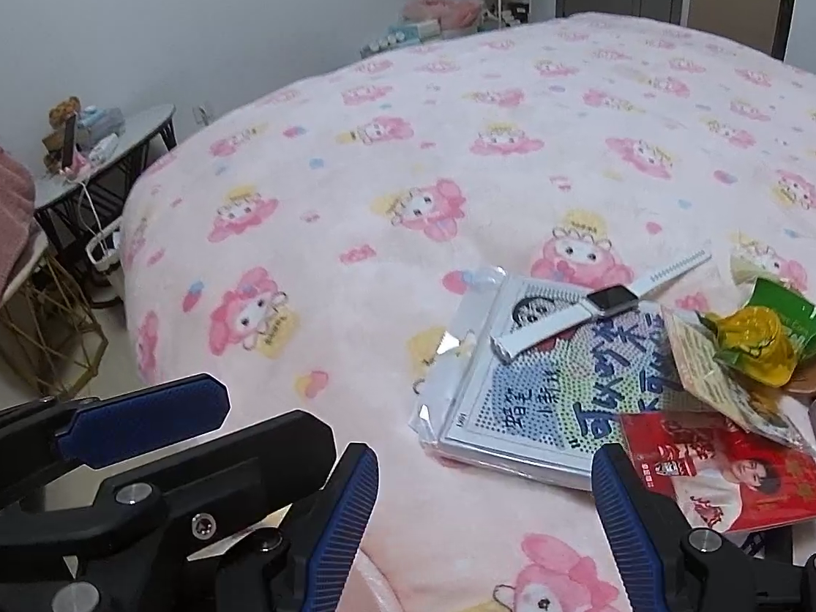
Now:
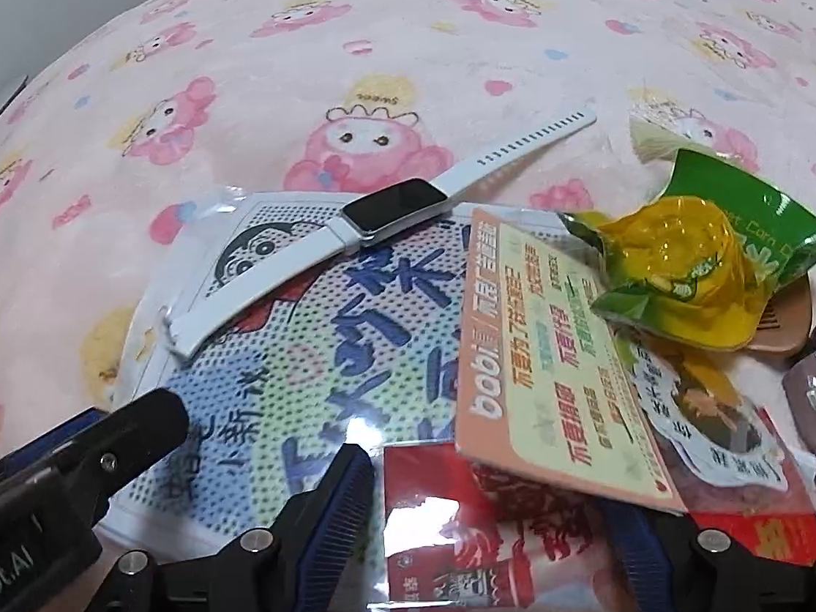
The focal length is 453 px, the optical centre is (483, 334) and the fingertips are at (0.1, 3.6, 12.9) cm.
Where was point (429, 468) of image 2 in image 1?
[645, 420]
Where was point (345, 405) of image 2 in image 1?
[603, 390]
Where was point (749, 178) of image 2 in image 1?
[796, 298]
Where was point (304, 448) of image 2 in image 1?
[584, 407]
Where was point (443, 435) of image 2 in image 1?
[649, 407]
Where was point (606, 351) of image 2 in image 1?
[720, 377]
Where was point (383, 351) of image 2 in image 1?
[618, 368]
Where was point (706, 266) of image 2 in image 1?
[766, 341]
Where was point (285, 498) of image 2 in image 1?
[578, 428]
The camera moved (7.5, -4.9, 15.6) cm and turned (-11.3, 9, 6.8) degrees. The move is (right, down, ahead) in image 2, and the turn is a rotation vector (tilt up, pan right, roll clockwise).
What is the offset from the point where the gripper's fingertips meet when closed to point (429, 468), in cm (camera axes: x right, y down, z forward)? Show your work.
Match in image 1: (645, 420)
Lens distortion: small
Corrected for the turn = (645, 420) rotated by (11.3, -9, -6.8) degrees = (570, 313)
Parallax in y = 313 - 468 = -155 px
Pixels from centre = 313 - 334 = -21 px
Depth = (focal length × move down - pixels from centre × move ahead) / parallax = (453 × (-4.9) - (-21) × 15.6) / (-155) = (-2219.7 - (-327.6)) / (-155) = -1892.1 / (-155) = 12.2 cm
Right of the camera = (x - centre x) × depth / focal length = (429 - 483) × 12.2 / 453 = -1.5 cm
Down from the camera = (y - centre y) × depth / focal length = (468 - 334) × 12.2 / 453 = 3.6 cm
Offset = (right, down, depth) - fingertips = (-1.5, 3.6, 12.2) - (0.1, 3.6, 12.9) = (-1.6, 0.0, -0.7) cm
Between the fingers? yes
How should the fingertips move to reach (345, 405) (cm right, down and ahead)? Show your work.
Match in image 1: (603, 390)
Lens distortion: too large to triangulate
Depth by eye ≈ 13.5 cm
Right of the camera ≈ -4.3 cm
Down from the camera ≈ 2.2 cm
Offset = (right, down, depth) - fingertips = (-4.3, 2.2, 13.5) - (0.1, 3.6, 12.9) = (-4.4, -1.4, 0.6) cm
Between the fingers? maybe
